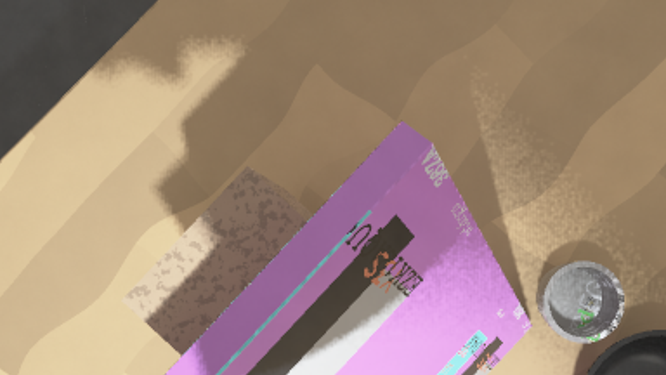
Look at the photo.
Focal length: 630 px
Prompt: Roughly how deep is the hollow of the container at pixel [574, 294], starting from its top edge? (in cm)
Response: 1.7

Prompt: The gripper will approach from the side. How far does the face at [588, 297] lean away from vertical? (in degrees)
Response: 90

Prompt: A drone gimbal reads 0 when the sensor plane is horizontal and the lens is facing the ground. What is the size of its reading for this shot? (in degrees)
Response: 4

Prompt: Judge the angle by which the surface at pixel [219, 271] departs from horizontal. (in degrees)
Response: 0

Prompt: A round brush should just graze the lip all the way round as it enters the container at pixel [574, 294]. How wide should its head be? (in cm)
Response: 3.7

